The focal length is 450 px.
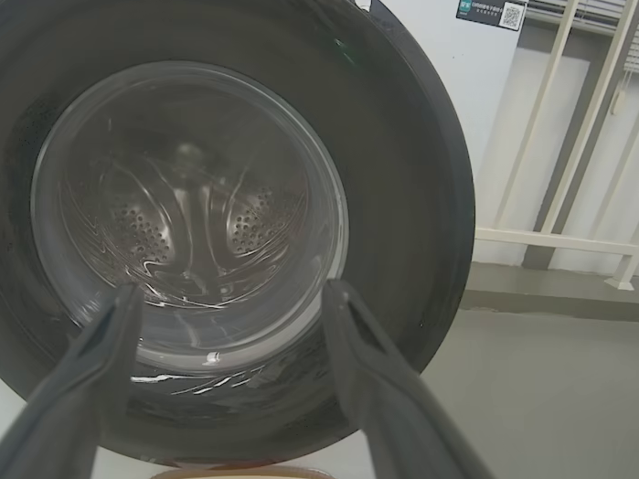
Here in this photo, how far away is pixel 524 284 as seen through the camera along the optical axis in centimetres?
167.2

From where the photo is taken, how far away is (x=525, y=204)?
161.6 centimetres

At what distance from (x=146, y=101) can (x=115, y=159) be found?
7.3 centimetres

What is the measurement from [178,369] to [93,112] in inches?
11.67

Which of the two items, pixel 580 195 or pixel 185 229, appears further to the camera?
pixel 580 195

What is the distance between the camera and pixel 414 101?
41.1 centimetres

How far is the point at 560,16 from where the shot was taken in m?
1.397

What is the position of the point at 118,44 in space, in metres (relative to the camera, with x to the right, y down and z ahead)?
(-0.172, -0.170, 0.362)

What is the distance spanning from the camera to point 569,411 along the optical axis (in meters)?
1.212

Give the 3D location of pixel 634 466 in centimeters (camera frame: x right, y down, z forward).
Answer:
(69.2, 50.4, 108.2)

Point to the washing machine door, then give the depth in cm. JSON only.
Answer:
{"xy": [414, 175], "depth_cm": 44.3}

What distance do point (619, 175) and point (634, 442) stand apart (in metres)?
0.809

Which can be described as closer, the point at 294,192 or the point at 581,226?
the point at 294,192

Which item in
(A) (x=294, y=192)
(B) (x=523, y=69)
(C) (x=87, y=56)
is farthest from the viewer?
(B) (x=523, y=69)

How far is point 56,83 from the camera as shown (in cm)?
35.7

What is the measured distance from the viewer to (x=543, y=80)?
1461 mm

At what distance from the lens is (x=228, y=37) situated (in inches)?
15.15

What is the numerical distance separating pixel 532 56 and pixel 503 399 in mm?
995
